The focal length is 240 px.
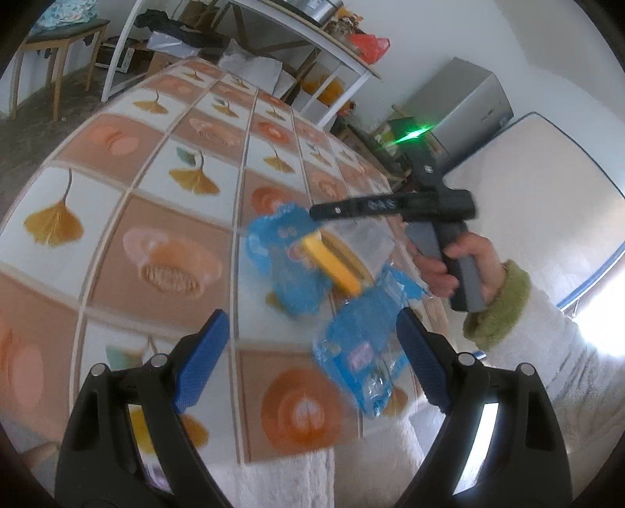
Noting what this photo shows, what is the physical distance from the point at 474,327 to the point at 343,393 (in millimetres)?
186

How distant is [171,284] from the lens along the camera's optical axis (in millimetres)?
134

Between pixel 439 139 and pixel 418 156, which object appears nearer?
pixel 418 156

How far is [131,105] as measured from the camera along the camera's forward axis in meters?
0.183

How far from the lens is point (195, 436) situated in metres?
0.087

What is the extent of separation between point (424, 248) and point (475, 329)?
0.422 ft

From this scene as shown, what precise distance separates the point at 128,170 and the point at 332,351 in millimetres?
224

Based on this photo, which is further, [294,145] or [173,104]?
[294,145]

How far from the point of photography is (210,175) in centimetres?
21.5

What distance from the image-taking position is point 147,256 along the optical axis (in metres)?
0.131

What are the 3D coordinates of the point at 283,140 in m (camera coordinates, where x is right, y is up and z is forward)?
(-0.051, 0.183, 0.373)

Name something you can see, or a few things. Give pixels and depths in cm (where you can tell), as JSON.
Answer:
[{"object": "blue plastic wrapper", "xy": [288, 256]}, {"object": "grey cabinet", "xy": [464, 101], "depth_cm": 142.7}, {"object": "white mattress", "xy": [547, 187]}, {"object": "glossy cloth", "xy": [157, 196], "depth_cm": 16.0}, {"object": "yellow-edged medicine box", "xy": [344, 265]}, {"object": "wooden stool", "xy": [59, 43]}]

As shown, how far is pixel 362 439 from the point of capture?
14.5 cm

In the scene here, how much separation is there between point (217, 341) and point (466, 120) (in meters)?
2.339

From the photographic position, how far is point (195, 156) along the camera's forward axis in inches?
8.48

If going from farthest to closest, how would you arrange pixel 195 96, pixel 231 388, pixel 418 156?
pixel 195 96 > pixel 418 156 > pixel 231 388

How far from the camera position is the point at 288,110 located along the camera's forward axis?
1.644 feet

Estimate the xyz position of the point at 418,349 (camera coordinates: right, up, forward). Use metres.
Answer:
(0.044, -0.042, 0.086)
